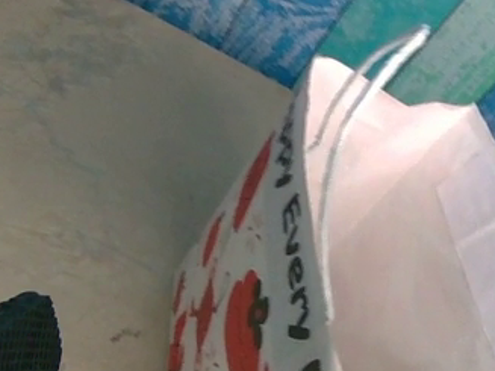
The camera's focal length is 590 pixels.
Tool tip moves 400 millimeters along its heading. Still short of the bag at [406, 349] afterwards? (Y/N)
N

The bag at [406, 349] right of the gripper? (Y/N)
Y

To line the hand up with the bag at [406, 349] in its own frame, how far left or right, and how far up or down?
53 millimeters to the right; 233 millimeters down

